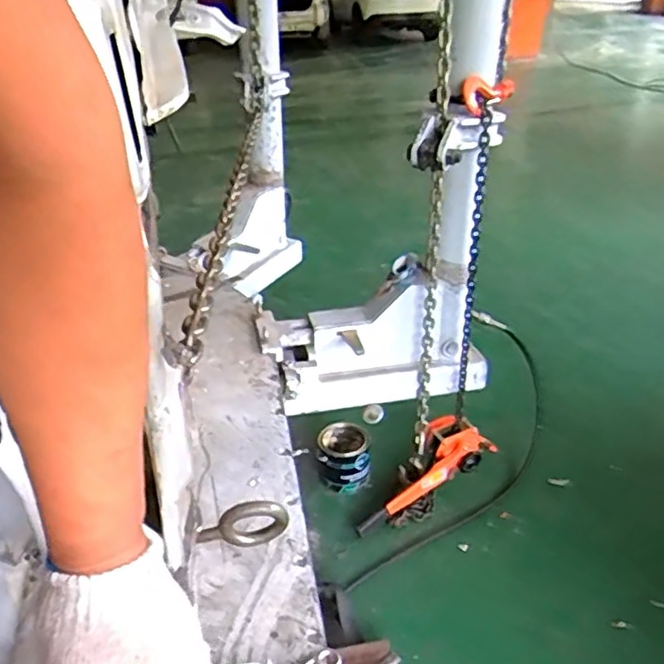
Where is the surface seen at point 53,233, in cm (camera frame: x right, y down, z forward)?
(-11.1, -3.9, 25.5)

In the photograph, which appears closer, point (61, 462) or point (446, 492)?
point (61, 462)

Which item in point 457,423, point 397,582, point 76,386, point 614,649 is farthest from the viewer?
point 457,423

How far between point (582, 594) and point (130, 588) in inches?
61.29

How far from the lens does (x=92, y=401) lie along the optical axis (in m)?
0.306

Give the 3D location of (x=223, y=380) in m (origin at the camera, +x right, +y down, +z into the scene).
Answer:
(-0.270, 0.121, 1.595)

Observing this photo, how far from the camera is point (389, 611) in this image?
160.6 cm

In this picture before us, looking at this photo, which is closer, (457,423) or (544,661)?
(544,661)

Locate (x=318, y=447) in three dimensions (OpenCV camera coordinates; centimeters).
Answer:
(-4.0, 35.3, 194.7)

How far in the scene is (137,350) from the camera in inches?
12.43

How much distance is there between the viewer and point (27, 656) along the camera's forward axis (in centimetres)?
48.0

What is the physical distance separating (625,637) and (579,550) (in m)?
0.252

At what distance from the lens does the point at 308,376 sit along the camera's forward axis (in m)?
1.770

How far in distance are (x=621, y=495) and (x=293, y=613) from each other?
1.276 meters

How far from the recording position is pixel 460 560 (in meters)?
1.746

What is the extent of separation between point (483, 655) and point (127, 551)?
1440mm

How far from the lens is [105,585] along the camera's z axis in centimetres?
35.3

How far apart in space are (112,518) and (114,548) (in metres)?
0.026

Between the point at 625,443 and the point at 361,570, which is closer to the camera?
the point at 361,570

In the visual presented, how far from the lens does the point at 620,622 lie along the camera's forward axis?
1.546 meters

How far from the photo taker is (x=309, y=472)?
202.6 cm

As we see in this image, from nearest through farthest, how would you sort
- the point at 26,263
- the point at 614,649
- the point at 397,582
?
the point at 26,263
the point at 614,649
the point at 397,582

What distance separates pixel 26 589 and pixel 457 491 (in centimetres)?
157.2
